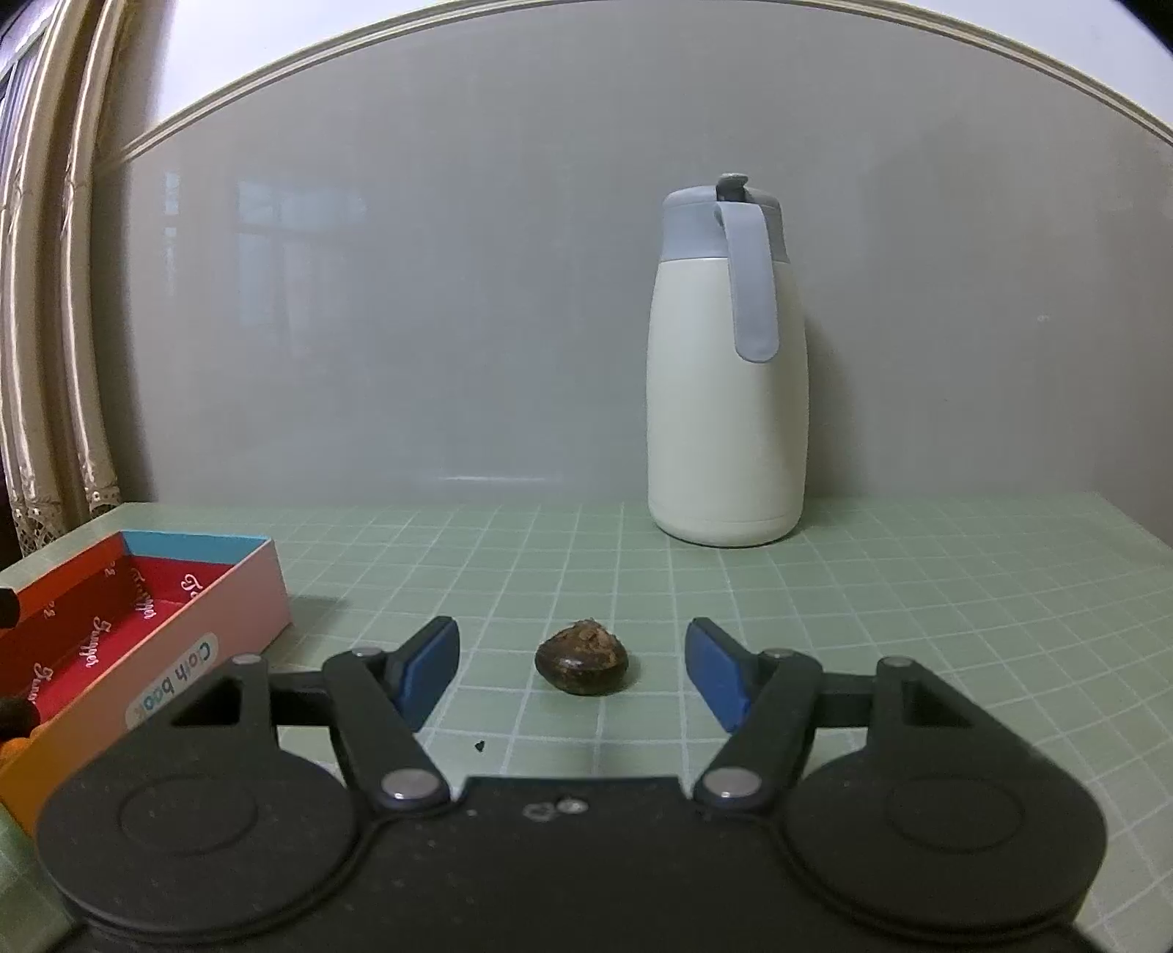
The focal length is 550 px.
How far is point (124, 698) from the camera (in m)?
0.16
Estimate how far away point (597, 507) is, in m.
0.49
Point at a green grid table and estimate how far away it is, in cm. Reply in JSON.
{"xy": [880, 587], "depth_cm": 31.6}
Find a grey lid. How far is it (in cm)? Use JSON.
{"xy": [693, 230], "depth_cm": 33.9}
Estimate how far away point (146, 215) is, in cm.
50.8
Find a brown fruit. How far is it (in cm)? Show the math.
Location: (581, 657)
Edge pixels: (556, 633), (613, 690)
Size in the image = √((613 − 556)² + (690 − 633)²) = 81 px
Actual size ≈ 3.9 cm
Distance = focal length × actual size / size in the image = 550 × 3.9 / 81 = 26.5 cm
